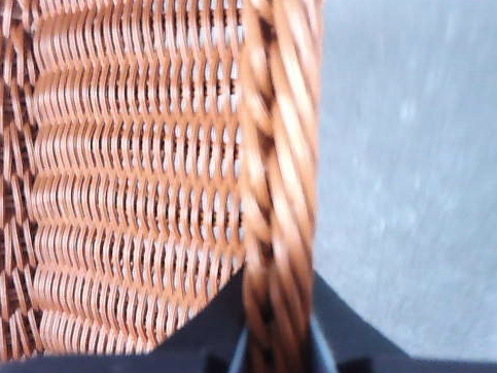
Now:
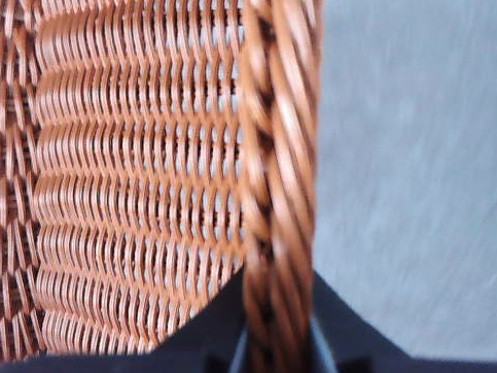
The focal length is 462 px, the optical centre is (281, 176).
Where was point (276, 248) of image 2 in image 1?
moved
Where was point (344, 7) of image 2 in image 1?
hidden
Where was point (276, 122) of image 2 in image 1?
moved
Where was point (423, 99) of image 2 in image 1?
hidden
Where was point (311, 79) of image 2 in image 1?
moved
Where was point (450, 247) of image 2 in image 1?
out of view
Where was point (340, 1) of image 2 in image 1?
hidden
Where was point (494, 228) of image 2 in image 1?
out of view
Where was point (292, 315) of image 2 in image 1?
on the gripper
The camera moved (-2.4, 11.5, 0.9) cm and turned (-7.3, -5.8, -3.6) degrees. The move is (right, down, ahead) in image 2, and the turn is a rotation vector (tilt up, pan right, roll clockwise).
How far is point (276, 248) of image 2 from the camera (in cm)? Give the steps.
Same point in image 1: it moved, so can't triangulate
Depth: about 9.2 cm
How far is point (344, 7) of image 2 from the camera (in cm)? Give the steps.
Same point in image 1: hidden, so can't triangulate
Depth: about 37.5 cm
